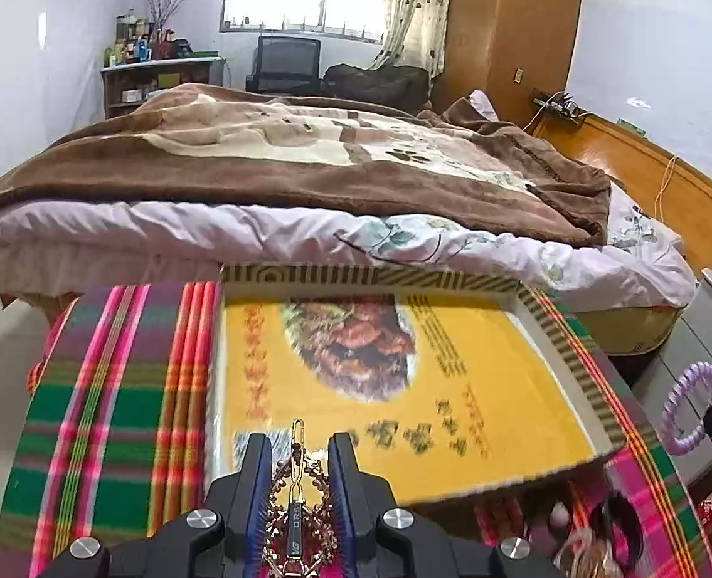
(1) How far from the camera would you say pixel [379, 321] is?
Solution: 358 mm.
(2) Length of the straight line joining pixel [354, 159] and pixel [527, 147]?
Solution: 986 mm.
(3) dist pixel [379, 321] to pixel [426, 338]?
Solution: 47 mm.
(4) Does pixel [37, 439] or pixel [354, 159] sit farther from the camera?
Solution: Pixel [354, 159].
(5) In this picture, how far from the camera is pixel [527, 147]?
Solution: 1510 mm.
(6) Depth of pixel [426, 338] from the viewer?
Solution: 350 mm.
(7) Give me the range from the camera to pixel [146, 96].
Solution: 1965 mm.
